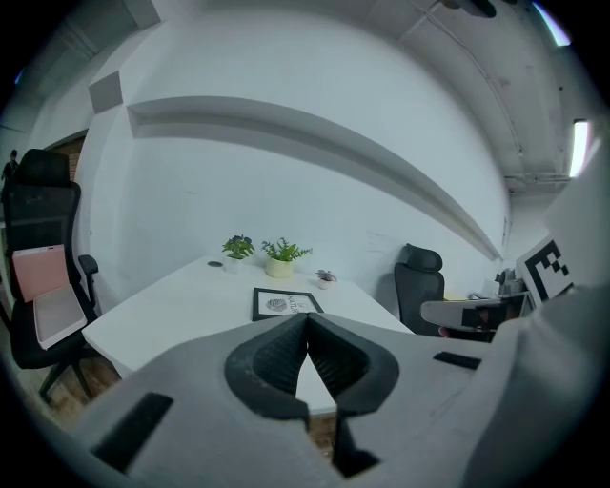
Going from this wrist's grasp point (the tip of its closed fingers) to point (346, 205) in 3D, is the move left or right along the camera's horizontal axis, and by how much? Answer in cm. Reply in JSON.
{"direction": "right", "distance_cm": 21.7}

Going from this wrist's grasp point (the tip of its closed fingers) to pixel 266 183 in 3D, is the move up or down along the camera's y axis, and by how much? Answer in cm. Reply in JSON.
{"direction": "up", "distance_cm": 34.2}

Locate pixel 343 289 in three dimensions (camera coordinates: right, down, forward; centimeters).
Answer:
(18.2, 22.0, 64.9)

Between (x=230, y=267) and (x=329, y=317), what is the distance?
516 mm

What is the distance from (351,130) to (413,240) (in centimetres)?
84.2

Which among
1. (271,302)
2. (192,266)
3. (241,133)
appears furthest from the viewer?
(241,133)

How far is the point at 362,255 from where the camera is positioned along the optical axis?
32.39 inches

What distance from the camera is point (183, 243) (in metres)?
0.607

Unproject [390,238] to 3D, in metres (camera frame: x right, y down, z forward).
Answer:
(0.550, -0.027, 0.850)

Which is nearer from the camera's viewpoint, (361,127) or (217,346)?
(217,346)

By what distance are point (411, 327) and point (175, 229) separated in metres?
1.373

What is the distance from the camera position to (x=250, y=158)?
0.618 meters

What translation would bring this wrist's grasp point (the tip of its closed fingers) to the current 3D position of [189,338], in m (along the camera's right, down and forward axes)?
(-0.222, 0.124, 0.082)

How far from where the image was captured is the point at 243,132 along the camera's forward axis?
1.924 feet

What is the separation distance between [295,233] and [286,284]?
0.877 ft

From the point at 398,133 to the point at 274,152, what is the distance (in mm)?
682

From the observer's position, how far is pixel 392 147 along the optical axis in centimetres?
58.6

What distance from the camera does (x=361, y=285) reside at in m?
0.853

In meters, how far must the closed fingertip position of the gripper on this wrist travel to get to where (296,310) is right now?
0.312

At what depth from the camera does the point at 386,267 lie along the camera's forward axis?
877 mm

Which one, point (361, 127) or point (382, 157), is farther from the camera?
point (382, 157)

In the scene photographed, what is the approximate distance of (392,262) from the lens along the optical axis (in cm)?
88.2

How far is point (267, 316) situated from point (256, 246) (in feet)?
1.406

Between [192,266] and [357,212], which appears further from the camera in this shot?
[357,212]

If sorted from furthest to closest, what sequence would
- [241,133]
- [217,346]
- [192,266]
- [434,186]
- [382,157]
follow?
[434,186]
[382,157]
[241,133]
[192,266]
[217,346]

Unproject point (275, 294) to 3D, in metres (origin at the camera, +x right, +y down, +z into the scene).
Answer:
(-0.094, 0.168, 0.442)

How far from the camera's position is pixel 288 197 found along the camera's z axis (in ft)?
2.252
